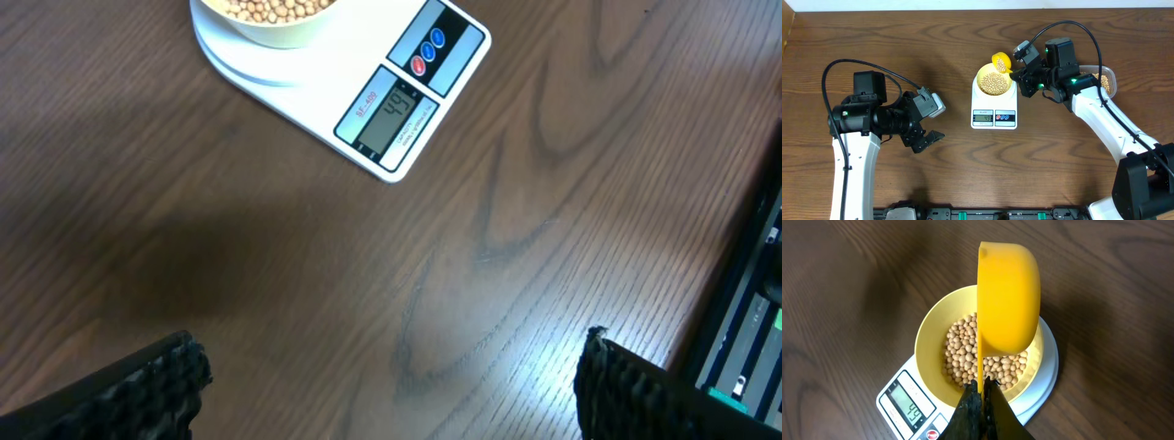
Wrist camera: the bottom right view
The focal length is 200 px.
Lining up with the yellow scoop at <1007, 300> — what's the left/right and up/down move for the gripper? right: 1.5 cm, up: 4.5 cm
gripper pushed 20 cm where it points... still short of the bowl at <928, 341>? nope
Is the beans at <960, 351> beyond where the jaws end up after a 4.9 cm advance along their pointing direction? yep
From the fingertips, how far forward (along the gripper axis) is the scale at <904, 398>? 11.5 cm
how far do I still have to push forward to be even with the yellow scoop at <1007, 300> 1.7 cm
sideways offset the scale at <904, 398> vs gripper left: 9.0 cm
What's the horizontal offset of the bowl at <928, 341> from the tool tip in this view? left: 5.0 cm
